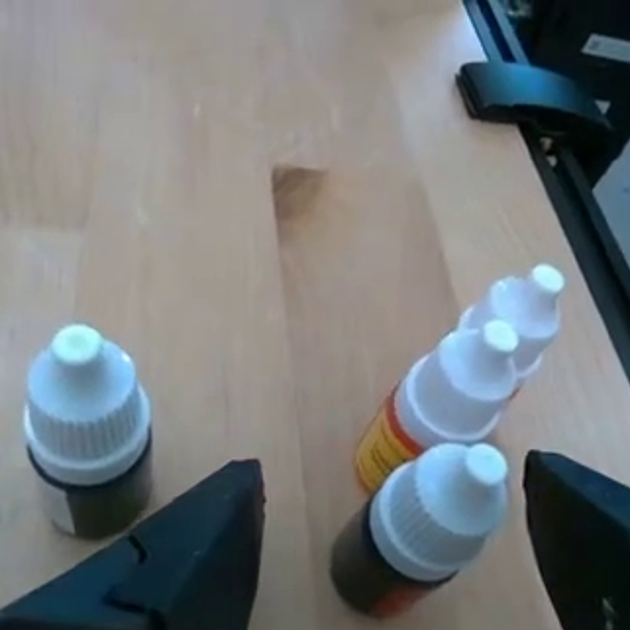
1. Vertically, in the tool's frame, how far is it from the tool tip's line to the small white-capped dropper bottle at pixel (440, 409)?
Up by 0.012 m
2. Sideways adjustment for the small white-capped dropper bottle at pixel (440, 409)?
Right by 0.008 m
